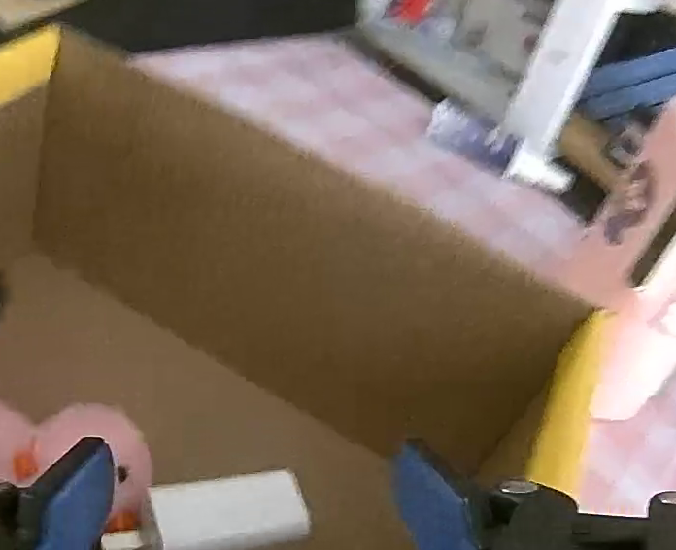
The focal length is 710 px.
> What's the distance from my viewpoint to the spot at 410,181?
I'd estimate 50.0 cm.
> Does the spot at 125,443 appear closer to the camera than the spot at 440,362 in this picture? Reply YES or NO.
YES.
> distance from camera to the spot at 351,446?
About 30.9 cm from the camera.
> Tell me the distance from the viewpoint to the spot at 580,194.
Depth: 55.7 cm.
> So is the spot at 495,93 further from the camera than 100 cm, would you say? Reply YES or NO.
NO.
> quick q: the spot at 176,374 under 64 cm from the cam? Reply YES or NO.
YES.
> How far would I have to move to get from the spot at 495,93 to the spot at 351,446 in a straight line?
roughly 47.4 cm
